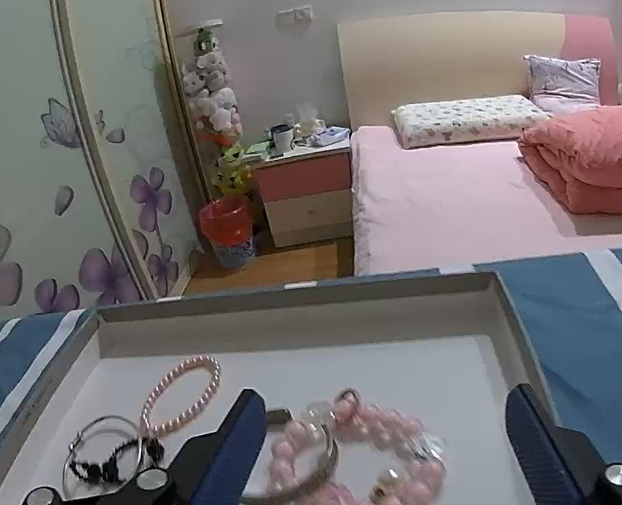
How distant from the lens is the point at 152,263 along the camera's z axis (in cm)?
174.5

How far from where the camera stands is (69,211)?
1.271 meters

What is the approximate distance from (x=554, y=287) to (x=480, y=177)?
110.6 centimetres

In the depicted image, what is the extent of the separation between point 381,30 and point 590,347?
1986mm

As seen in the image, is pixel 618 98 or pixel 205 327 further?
pixel 618 98

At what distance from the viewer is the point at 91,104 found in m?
1.350

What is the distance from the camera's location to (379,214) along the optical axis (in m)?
1.189

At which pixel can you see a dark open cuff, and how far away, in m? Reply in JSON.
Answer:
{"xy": [293, 483], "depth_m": 0.182}

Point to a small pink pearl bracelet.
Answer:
[184,398]

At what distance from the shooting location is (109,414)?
26.4 cm

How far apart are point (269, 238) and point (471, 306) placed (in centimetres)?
193.1

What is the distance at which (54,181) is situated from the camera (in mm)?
1200

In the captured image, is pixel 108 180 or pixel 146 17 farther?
pixel 146 17

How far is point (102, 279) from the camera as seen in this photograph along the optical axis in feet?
4.653

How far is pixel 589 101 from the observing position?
5.450 feet

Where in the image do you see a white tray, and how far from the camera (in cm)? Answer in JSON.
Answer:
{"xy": [497, 388], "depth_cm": 21.2}

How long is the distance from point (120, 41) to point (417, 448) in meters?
1.950

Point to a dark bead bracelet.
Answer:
(105,459)

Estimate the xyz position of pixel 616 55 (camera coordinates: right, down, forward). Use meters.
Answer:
(1.633, -1.170, 1.701)

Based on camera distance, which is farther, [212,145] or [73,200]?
[212,145]

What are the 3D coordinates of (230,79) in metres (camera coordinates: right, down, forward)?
(-0.450, -0.910, 2.068)
